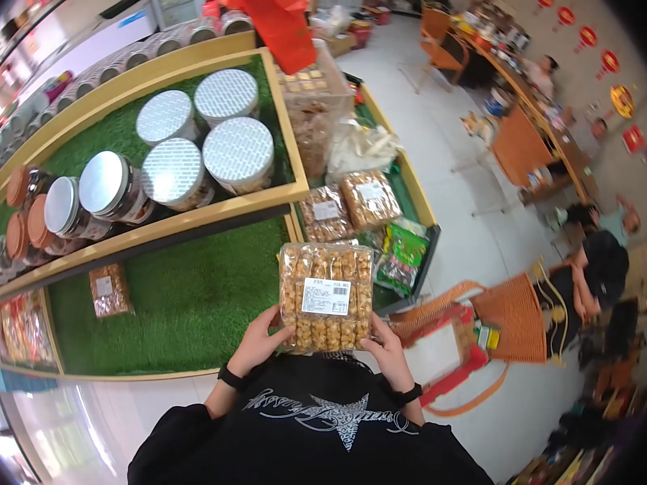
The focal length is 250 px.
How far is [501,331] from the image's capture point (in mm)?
794

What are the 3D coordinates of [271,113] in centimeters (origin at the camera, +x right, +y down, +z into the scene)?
(-8.7, -22.2, 37.9)

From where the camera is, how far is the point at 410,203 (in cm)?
96.6

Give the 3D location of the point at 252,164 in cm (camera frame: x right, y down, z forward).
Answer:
(-9.1, -10.2, 30.2)

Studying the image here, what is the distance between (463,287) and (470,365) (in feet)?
1.68

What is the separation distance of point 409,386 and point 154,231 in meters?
0.50

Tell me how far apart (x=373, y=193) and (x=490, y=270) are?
1.45 metres

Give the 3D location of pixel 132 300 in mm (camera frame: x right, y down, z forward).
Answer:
(-664, 211, 659)

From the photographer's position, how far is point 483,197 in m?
1.79

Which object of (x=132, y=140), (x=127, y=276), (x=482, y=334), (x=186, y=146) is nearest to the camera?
(x=186, y=146)

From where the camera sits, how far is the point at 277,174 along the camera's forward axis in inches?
15.19

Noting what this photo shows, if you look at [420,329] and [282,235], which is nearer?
[282,235]

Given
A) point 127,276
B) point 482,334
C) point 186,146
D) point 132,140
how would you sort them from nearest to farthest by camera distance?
point 186,146, point 132,140, point 127,276, point 482,334

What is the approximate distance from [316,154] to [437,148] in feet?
5.47

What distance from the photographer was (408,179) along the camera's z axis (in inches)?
37.33

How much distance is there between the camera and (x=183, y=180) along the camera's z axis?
28.3 cm

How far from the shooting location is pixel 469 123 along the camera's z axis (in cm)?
194.1

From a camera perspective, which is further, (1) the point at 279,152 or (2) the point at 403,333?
(2) the point at 403,333

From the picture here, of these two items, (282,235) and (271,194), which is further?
(282,235)

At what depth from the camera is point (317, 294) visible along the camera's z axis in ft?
1.39

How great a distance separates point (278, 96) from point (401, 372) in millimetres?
522

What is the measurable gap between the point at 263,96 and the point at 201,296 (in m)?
0.60

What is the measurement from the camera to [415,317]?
0.88 metres
